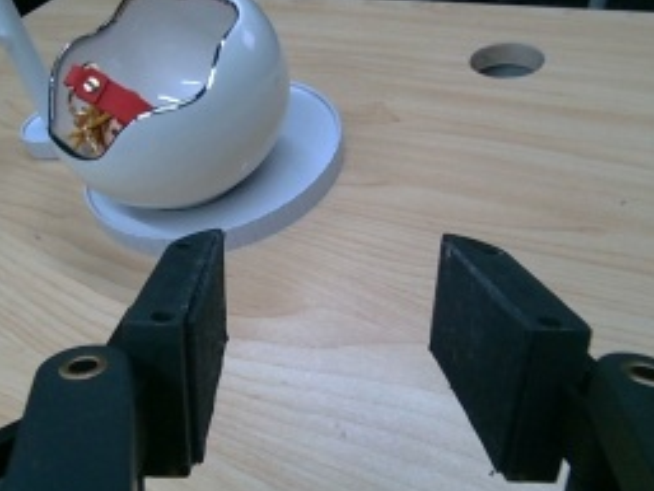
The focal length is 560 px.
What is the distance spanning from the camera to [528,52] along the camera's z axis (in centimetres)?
41.1

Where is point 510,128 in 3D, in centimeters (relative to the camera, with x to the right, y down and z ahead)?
(11.0, -7.1, 34.5)

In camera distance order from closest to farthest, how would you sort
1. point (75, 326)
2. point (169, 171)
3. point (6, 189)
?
point (169, 171) → point (75, 326) → point (6, 189)

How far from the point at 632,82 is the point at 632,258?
152mm

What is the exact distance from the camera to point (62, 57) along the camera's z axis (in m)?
0.310

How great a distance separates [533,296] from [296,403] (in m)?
0.169

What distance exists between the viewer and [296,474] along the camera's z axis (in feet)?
0.701

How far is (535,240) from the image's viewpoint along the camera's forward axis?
28.0 centimetres

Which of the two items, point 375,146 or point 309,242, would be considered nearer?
point 309,242

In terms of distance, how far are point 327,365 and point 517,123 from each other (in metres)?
0.199

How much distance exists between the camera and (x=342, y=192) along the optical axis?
32.5 centimetres

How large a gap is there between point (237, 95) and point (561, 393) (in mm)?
212

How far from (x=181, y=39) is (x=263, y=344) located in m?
0.190

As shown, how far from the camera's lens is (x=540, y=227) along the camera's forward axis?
28.5cm

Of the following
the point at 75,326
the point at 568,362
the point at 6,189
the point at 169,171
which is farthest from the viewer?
the point at 6,189

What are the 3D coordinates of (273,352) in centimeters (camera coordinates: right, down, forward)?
(-2.5, 4.9, 25.4)

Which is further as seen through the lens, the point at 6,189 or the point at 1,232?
the point at 6,189

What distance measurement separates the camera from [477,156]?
0.330 metres

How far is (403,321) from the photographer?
0.841 ft

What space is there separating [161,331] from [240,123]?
8.04 inches

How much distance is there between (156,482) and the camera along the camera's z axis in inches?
8.57

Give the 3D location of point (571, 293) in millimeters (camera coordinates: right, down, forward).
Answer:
(109, 22, 255)

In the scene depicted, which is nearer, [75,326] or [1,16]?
[75,326]
